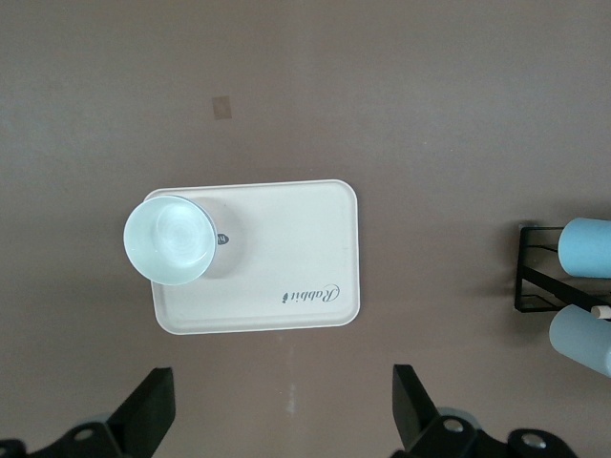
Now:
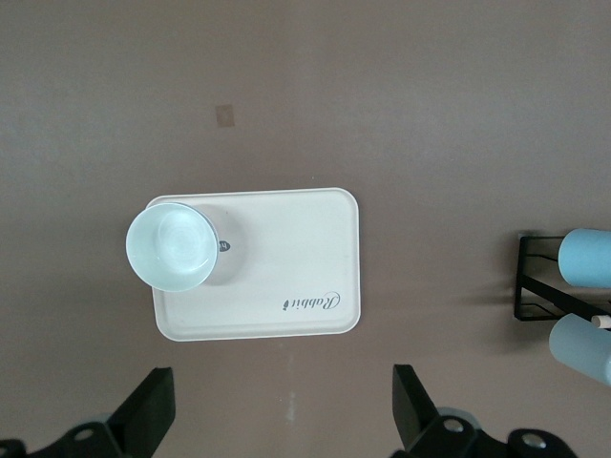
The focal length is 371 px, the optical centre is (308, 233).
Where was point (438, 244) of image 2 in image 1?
[438, 236]
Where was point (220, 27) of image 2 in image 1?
[215, 17]
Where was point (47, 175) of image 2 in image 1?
[44, 169]
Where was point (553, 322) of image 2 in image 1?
[553, 314]
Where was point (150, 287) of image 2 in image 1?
[149, 281]
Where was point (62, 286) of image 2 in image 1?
[61, 281]
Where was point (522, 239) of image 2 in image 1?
[523, 229]
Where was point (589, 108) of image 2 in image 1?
[591, 96]
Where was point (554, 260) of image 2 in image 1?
[554, 250]
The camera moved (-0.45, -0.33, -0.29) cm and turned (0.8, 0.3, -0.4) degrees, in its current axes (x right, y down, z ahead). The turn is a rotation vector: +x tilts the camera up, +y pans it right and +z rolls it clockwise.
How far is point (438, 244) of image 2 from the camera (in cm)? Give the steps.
Same point in image 1: (438, 236)
Lens distortion: small
Without the rotation = (438, 236) rotated by (-0.8, -0.3, 0.4) degrees = (436, 242)
Parallax in x = 436 - 438 = -2 px, too small to triangulate
Estimated depth ≈ 55.1 cm
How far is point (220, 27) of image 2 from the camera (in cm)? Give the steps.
Same point in image 1: (215, 17)
Lens distortion: small
Without the rotation = (215, 17) rotated by (-0.8, -0.3, 0.4) degrees = (215, 23)
Parallax in x = 215 - 220 = -5 px, too small to triangulate
Estimated depth ≈ 49.2 cm
